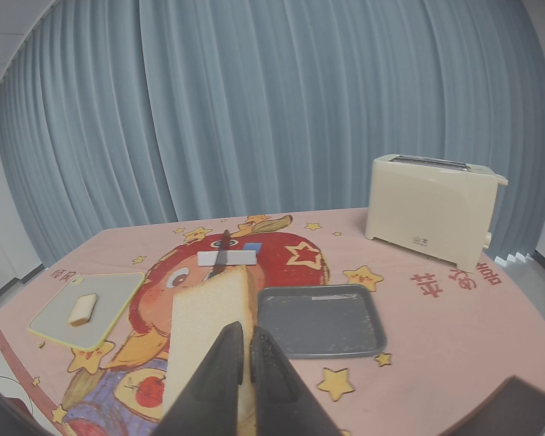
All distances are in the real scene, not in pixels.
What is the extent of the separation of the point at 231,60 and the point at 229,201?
78.4cm

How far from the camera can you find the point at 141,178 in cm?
107.9

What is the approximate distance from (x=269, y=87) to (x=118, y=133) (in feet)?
3.204

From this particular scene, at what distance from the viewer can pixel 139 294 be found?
0.288 metres

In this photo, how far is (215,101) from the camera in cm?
90.8

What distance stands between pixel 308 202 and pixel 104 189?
4.840ft

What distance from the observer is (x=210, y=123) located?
0.986 meters

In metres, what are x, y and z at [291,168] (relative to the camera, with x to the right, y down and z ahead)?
(0.103, -0.262, 1.010)

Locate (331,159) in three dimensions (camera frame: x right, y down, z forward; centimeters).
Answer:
(31.1, -30.7, 98.9)

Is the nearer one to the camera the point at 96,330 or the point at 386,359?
the point at 386,359

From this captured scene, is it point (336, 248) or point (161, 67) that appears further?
point (161, 67)

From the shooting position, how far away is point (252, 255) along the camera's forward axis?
1.149 feet

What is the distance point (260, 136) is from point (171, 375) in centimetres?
101.4

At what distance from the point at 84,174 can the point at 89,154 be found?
0.218 m

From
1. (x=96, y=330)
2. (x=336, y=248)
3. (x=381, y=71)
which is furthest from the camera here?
(x=381, y=71)

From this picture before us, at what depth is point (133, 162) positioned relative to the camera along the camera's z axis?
1036 millimetres

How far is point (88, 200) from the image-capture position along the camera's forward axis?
119.0cm

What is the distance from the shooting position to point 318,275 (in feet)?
1.013

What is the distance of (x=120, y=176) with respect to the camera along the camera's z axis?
1.099 m

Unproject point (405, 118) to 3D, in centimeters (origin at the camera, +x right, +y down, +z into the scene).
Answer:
(71.0, -52.3, 86.6)

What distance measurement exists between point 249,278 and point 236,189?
1.026 meters

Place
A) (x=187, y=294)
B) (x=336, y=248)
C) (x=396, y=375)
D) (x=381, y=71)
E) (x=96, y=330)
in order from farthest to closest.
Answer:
(x=381, y=71) → (x=336, y=248) → (x=96, y=330) → (x=396, y=375) → (x=187, y=294)

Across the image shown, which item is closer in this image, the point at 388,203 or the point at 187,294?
the point at 187,294
